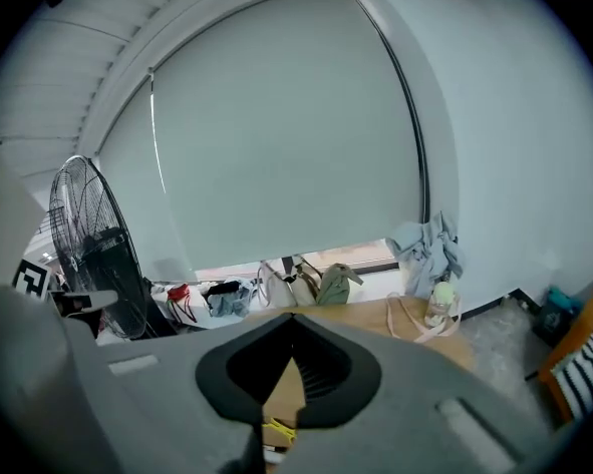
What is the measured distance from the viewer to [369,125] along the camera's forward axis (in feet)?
2.169

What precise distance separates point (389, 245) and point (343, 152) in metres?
0.556

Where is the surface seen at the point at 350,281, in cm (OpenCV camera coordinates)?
(35.4, 28.8, 93.2)

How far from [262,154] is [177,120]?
0.777 m

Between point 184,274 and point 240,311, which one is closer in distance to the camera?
point 240,311

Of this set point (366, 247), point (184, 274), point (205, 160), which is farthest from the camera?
point (184, 274)

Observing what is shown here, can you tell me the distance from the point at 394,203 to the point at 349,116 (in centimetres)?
54.8

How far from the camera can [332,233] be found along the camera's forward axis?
883 millimetres

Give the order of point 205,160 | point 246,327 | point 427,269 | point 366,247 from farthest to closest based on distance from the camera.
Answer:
point 366,247 → point 205,160 → point 427,269 → point 246,327

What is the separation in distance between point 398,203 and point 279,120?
82.7 cm

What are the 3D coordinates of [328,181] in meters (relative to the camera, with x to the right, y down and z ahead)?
(0.176, -0.303, 0.792)

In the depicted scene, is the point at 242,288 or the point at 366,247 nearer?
the point at 242,288

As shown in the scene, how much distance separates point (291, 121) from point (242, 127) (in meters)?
0.292

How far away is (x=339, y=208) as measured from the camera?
2.727ft

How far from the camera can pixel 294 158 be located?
774 millimetres

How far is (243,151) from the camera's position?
0.791 meters

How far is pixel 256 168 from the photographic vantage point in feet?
2.669

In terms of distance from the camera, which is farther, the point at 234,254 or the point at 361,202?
the point at 234,254

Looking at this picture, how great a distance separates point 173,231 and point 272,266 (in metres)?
0.886

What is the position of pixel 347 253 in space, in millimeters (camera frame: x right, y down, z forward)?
(374, 117, 1067)

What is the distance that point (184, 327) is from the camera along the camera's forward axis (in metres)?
1.167

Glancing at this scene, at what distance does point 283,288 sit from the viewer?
75.3 cm

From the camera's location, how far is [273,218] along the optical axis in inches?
35.14
